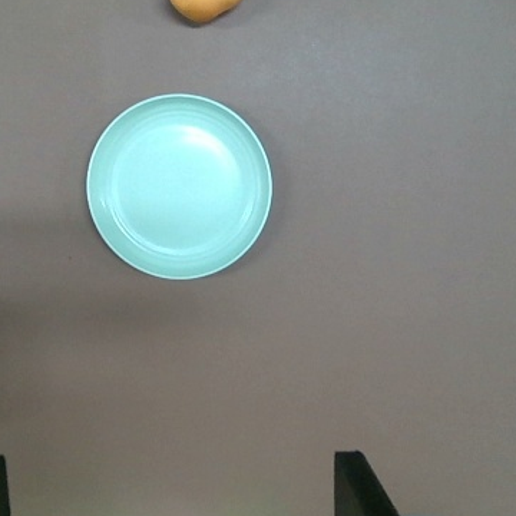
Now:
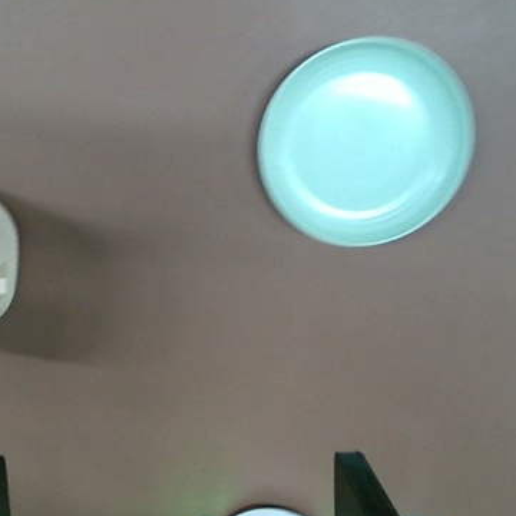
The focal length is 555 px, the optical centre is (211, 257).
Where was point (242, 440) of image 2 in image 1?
[125, 481]
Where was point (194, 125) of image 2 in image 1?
[31, 187]
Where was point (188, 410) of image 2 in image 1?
[68, 457]
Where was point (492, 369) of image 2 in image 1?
[343, 380]
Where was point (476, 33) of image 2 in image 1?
[262, 82]
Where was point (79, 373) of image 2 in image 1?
out of view
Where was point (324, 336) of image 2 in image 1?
[182, 367]
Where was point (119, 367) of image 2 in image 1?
out of view
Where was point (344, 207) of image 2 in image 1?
[176, 245]
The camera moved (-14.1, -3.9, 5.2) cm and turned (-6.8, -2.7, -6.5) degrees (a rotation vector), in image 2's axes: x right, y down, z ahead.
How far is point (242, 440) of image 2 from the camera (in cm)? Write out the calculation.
Same point in image 1: (125, 481)
Lens distortion: small
With the camera's turn undone = (125, 481) rotated by (6.8, 2.7, 6.5) degrees = (134, 397)
Disparity in x = 134 - 242 = -108 px
Pixels from centre = 134 - 211 = -77 px
Depth = (focal length × move right - pixels from centre × move ahead) / disparity = (555 × (-14.1) - (-77) × 5.2) / (-108) = (-7825.5 - (-400.4)) / (-108) = -7425.1 / (-108) = 68.8 cm
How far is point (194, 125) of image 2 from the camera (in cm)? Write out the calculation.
Same point in image 1: (31, 187)
Lens distortion: small
With the camera's turn undone = (31, 187) rotated by (6.8, 2.7, 6.5) degrees = (68, 101)
Disparity in x = 68 - 194 = -126 px
Pixels from centre = 68 - 211 = -143 px
Depth = (focal length × move right - pixels from centre × move ahead) / disparity = (555 × (-14.1) - (-143) × 5.2) / (-126) = (-7825.5 - (-743.6)) / (-126) = -7081.9 / (-126) = 56.2 cm
